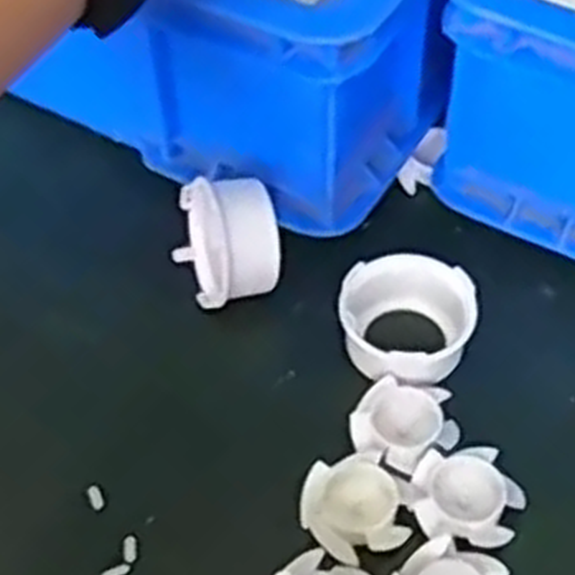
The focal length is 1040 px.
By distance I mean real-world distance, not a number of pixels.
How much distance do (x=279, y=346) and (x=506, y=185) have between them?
0.122 meters

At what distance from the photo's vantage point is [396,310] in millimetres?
443

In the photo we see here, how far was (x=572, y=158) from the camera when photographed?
1.376 ft

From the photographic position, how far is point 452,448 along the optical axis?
392mm

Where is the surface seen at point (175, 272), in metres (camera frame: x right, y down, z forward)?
(-0.049, -0.007, 0.459)

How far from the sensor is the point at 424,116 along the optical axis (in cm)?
49.1

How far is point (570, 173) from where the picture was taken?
1.399ft

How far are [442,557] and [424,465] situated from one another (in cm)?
3.7

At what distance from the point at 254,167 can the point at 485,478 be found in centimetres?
17.4

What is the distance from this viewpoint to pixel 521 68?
0.395 meters

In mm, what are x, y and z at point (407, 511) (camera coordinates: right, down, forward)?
(44, 82, 381)

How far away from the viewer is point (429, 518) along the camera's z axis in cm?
37.5

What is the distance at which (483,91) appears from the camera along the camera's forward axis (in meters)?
0.420

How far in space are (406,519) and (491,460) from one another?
0.039 metres

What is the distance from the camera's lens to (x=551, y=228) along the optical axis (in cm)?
44.8

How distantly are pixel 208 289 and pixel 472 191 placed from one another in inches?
4.88

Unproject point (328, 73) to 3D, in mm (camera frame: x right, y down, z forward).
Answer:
(15, -80, 386)

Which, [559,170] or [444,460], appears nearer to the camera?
[444,460]

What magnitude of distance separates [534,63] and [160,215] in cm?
18.0
